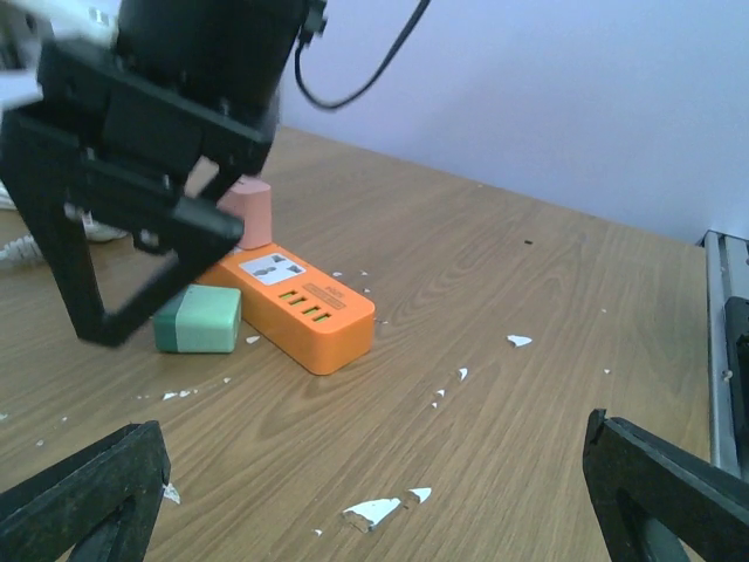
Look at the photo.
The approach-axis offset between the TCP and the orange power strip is 6.5in.
